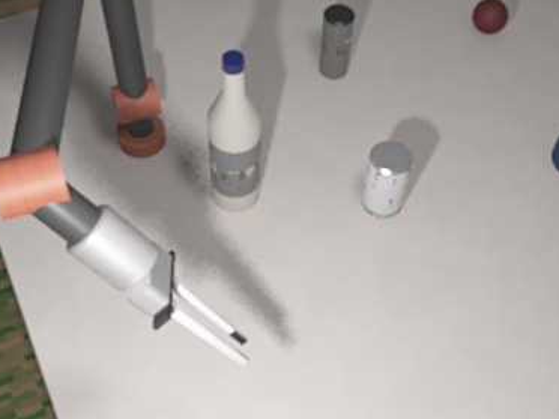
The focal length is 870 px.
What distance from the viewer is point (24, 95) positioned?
88.4cm

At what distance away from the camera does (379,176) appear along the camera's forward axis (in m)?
1.292

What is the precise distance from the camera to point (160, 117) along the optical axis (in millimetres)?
1443

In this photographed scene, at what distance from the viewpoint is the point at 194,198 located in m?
1.390

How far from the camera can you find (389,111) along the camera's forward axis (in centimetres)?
150.9

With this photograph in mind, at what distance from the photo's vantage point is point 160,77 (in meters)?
1.537

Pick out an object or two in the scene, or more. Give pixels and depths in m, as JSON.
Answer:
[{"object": "bottle", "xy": [235, 140], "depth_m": 1.232}, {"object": "can", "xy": [386, 179], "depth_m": 1.291}, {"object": "ball", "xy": [490, 15], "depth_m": 1.575}]

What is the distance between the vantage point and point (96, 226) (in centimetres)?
85.8

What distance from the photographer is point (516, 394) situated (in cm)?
121.3

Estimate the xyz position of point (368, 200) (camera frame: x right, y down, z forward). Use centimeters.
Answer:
(13.9, -1.4, 135.4)

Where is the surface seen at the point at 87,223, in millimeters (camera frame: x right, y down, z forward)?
(-187, 13, 859)
